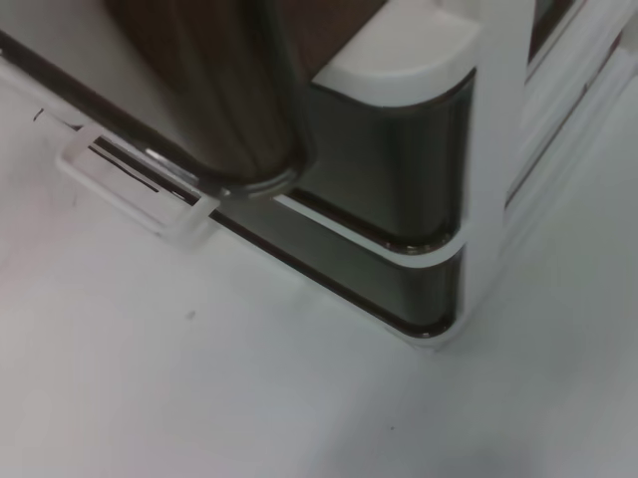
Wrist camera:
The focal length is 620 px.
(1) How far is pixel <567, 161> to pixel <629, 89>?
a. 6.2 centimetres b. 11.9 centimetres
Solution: a. 6.2 centimetres
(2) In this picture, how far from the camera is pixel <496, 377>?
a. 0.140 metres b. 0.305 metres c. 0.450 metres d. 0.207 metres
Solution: b. 0.305 metres
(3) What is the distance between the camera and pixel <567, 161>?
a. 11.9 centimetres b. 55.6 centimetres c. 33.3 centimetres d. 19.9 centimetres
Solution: c. 33.3 centimetres
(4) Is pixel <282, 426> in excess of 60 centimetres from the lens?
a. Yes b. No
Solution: b. No
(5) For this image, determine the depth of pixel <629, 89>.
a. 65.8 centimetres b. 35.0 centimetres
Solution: b. 35.0 centimetres
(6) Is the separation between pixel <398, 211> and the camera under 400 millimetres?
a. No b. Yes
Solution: b. Yes
